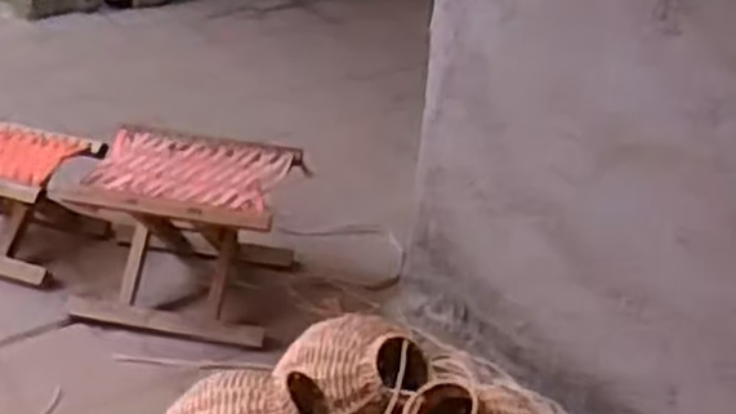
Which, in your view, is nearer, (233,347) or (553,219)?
(553,219)

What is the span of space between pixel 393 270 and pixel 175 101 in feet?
3.86

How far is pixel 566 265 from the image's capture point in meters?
1.42

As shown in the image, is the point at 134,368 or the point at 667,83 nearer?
the point at 667,83

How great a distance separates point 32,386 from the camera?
140.0cm

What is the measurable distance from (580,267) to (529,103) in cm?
24.0

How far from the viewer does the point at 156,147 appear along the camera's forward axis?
5.378 ft

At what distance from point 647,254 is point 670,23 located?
30.7cm

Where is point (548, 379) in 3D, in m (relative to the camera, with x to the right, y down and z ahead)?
(0.271, 0.260, 1.516)

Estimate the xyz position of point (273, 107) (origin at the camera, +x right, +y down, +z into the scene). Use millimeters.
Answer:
(-270, -284, 2794)

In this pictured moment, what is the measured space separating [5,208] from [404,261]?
2.387 feet

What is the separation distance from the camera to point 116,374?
146.5 cm

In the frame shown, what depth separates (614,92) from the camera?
4.108 ft

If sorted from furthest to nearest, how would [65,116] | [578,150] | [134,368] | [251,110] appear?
[251,110] → [65,116] → [134,368] → [578,150]

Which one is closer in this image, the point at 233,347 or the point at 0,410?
the point at 0,410

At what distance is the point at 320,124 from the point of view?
2704 millimetres

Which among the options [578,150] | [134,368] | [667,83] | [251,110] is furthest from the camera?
[251,110]

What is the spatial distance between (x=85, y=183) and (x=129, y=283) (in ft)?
0.64

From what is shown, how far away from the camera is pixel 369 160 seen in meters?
2.47

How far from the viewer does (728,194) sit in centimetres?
117.7

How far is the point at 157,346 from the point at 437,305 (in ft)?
1.53

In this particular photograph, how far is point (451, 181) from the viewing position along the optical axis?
1556mm

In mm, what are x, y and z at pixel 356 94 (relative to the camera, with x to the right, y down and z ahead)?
(-35, -331, 2885)
